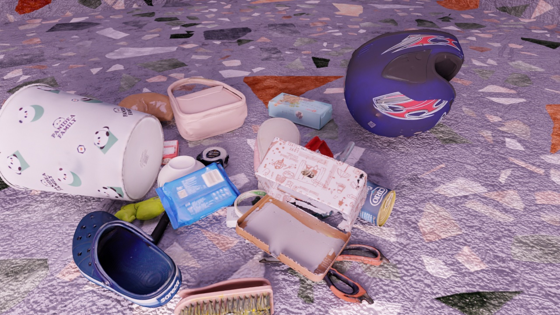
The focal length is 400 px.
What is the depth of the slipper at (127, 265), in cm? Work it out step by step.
Opposite edges: (74, 233), (179, 287)
True size parallel to the image plane ≈ 19.1 cm
Size in pixels = √((179 − 74)² + (287 − 233)²) = 118 px
Distance from the camera = focal length × true size / size in pixels = 400 × 19.1 / 118 = 64.7 cm
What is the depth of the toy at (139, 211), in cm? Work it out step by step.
Opposite edges: (116, 217), (162, 204)
True size parallel to the image plane ≈ 9.5 cm
Size in pixels = √((162 − 116)² + (217 − 204)²) = 48 px
Distance from the camera = focal length × true size / size in pixels = 400 × 9.5 / 48 = 79.2 cm
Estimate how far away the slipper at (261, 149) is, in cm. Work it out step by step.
Opposite edges: (299, 130), (258, 187)
True size parallel to the image plane ≈ 16.2 cm
Size in pixels = √((299 − 258)² + (187 − 130)²) = 70 px
Distance from the camera = focal length × true size / size in pixels = 400 × 16.2 / 70 = 92.6 cm
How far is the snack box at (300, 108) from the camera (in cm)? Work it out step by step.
Opposite edges: (268, 103), (331, 118)
True size parallel to the image plane ≈ 18.8 cm
Size in pixels = √((331 − 268)² + (118 − 103)²) = 65 px
Distance from the camera = focal length × true size / size in pixels = 400 × 18.8 / 65 = 115.7 cm
